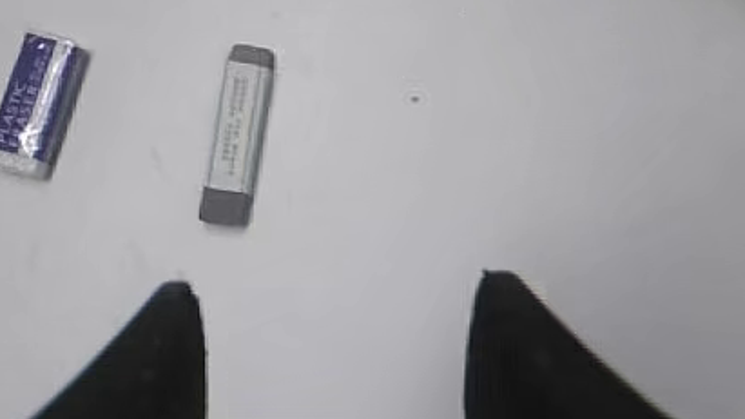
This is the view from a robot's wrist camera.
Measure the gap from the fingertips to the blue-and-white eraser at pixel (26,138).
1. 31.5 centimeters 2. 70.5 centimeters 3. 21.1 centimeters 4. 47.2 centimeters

3

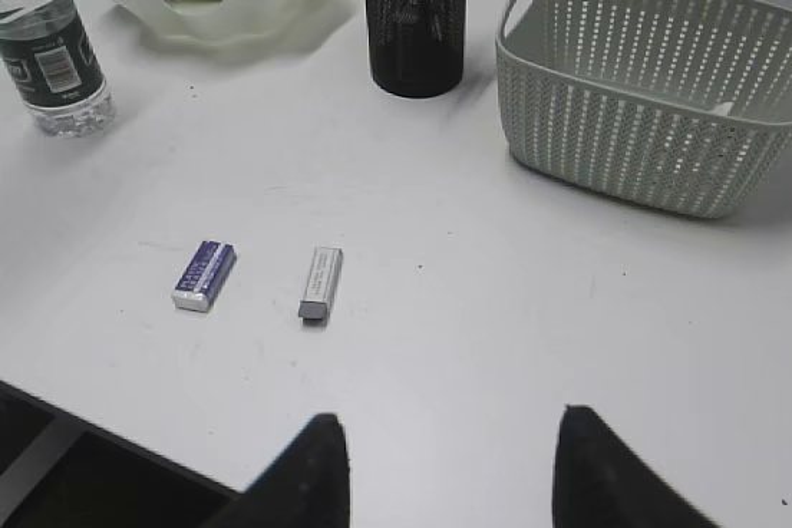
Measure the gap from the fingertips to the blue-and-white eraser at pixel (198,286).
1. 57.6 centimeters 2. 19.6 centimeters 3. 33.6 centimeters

3

